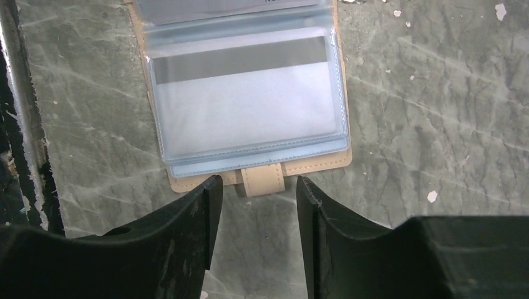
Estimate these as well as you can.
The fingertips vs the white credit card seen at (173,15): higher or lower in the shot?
lower
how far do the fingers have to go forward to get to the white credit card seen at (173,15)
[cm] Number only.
5.8
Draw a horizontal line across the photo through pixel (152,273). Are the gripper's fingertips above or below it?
above
